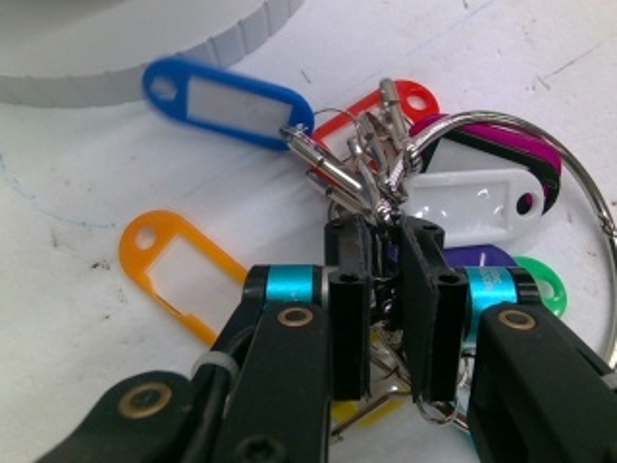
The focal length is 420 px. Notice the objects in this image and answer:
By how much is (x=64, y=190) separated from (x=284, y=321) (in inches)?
3.64

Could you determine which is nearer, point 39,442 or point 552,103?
point 39,442

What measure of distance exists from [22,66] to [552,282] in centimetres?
16.5

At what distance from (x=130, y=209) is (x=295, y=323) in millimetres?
79

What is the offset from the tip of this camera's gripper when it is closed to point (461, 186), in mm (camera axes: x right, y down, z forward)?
(25, -20, 2)

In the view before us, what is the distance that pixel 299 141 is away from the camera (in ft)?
0.413

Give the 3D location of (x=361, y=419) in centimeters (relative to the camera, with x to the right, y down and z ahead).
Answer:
(1.4, 5.1, 11.2)

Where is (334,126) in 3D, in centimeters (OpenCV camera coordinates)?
(0.8, -3.3, 13.3)

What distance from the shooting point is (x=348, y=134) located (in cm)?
13.3

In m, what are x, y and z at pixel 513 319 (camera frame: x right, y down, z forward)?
(0.035, 0.015, 0.069)

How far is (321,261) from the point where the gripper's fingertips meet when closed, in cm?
1.8

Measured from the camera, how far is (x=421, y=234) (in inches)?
3.40

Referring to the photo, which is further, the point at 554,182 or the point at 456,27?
the point at 456,27

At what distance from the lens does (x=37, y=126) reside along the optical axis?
0.434 feet

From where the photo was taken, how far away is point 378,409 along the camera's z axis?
112 millimetres

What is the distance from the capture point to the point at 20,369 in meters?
0.116

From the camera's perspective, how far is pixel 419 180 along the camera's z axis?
98 mm

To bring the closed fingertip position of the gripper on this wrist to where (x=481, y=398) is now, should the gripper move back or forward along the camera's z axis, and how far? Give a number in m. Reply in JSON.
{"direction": "back", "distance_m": 0.041}

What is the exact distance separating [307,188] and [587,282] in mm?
91

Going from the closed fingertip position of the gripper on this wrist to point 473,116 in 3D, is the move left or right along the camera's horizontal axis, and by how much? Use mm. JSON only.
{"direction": "right", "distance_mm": 30}

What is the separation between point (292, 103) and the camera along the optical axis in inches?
5.20

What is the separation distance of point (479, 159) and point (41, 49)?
129 mm

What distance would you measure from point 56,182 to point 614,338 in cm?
17.3

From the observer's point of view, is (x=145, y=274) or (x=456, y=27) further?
(x=456, y=27)

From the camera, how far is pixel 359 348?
0.259 feet
